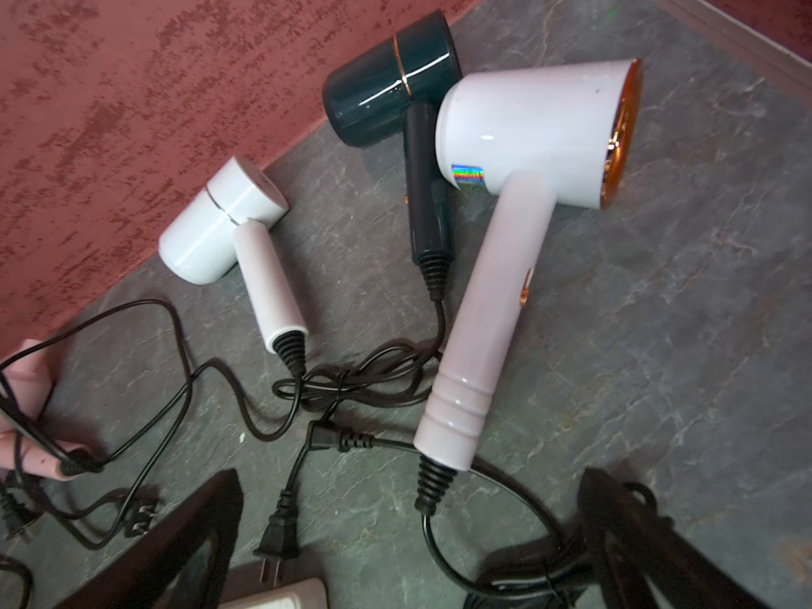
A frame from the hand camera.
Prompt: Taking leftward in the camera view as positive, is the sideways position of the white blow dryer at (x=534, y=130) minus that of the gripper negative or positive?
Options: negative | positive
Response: negative

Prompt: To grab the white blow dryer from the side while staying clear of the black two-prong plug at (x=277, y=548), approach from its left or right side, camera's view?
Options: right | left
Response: right

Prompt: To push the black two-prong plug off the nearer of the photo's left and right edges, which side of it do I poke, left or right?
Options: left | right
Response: right

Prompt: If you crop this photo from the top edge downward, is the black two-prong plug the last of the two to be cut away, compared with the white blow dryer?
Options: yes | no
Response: yes

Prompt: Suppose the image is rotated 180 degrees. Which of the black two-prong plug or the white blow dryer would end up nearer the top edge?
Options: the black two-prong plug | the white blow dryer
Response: the black two-prong plug

